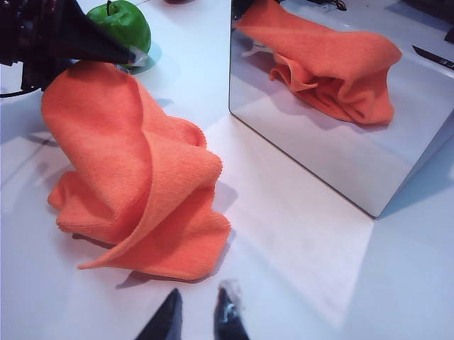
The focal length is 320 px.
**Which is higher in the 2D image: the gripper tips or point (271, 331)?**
the gripper tips

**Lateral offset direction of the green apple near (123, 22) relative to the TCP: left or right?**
left

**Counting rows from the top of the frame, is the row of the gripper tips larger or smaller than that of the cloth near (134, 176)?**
larger

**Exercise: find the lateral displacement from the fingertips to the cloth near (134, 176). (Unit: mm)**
left: 67

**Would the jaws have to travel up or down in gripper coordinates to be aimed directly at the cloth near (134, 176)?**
down

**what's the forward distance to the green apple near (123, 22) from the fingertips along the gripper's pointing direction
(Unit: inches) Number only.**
13.7

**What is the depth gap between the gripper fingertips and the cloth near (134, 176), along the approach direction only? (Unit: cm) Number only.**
14.1

